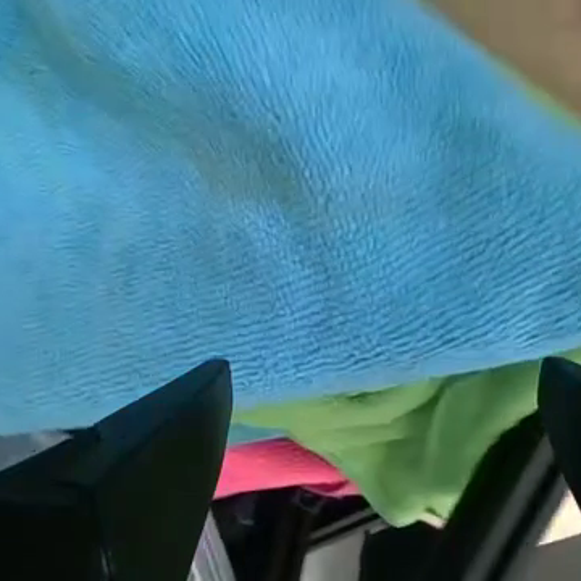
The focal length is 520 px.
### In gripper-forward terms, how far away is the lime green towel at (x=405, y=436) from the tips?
61 mm ahead.

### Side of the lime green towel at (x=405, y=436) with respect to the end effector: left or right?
From what I can see, right.

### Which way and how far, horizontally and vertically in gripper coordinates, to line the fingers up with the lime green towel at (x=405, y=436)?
It's 12 mm to the right and 59 mm down.

